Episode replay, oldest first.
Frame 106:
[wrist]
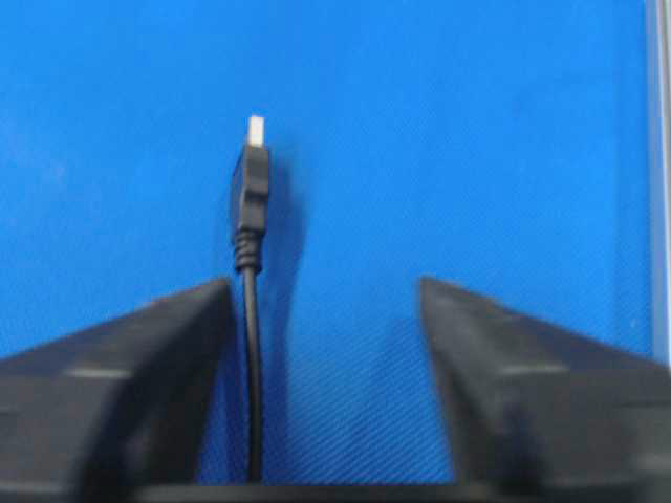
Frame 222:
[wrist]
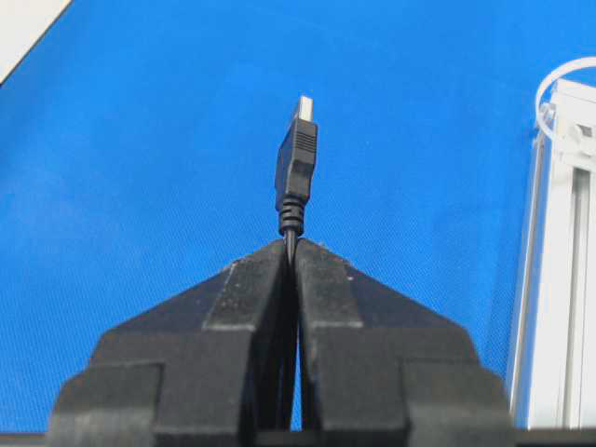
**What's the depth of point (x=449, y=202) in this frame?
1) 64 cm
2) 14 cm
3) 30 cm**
3)

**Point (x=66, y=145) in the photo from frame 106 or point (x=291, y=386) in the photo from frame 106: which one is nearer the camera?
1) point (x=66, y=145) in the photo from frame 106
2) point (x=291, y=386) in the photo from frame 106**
2)

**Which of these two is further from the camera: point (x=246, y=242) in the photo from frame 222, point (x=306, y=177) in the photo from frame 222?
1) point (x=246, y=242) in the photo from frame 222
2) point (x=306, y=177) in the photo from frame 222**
1)

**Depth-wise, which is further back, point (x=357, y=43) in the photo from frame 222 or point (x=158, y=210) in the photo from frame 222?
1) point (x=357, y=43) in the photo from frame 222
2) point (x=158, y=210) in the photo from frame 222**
1)

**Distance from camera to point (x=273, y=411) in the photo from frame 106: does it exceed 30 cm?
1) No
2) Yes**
1)

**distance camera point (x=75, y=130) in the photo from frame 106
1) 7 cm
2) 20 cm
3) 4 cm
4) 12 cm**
2)

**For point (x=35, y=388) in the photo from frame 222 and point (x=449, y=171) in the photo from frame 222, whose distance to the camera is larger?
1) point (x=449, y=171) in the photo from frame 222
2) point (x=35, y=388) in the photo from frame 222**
1)

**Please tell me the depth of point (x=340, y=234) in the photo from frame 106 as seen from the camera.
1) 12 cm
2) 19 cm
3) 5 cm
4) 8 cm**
2)

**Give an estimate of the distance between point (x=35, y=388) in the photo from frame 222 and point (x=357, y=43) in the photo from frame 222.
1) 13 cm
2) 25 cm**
2)

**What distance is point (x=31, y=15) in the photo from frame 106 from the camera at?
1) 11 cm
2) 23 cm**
2)

